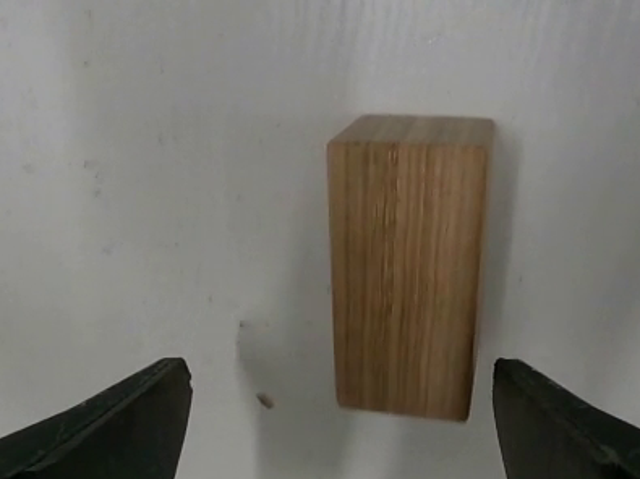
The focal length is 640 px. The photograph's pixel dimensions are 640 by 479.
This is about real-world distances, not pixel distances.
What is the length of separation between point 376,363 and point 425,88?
5.9 cm

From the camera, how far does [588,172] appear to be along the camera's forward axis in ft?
0.437

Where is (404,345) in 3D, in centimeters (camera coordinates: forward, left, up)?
(12.8, -1.7, -2.2)

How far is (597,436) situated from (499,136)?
70 mm

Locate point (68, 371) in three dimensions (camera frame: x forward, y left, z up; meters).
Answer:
(0.196, 0.077, -0.041)

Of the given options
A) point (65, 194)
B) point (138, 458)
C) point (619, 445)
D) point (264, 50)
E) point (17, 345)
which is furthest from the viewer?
point (17, 345)

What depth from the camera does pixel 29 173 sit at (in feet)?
0.571

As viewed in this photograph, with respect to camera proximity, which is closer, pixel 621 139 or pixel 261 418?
pixel 621 139

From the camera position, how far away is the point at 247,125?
15.2 centimetres

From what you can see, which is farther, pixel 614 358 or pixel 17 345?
pixel 17 345

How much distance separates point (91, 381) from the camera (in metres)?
0.195

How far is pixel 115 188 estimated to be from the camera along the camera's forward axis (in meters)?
0.168

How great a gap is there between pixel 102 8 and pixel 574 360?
0.137 meters

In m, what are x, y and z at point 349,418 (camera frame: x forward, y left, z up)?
(0.173, -0.008, -0.050)

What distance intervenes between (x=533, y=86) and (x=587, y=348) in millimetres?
63

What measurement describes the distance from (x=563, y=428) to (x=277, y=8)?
10.2 centimetres

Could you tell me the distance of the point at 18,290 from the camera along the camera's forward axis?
0.623 feet

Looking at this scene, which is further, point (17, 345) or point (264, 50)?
point (17, 345)

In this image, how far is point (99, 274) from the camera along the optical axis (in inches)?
7.07

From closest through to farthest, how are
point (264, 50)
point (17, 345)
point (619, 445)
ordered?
1. point (619, 445)
2. point (264, 50)
3. point (17, 345)

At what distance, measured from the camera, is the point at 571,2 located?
0.124 metres

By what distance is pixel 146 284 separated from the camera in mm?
176
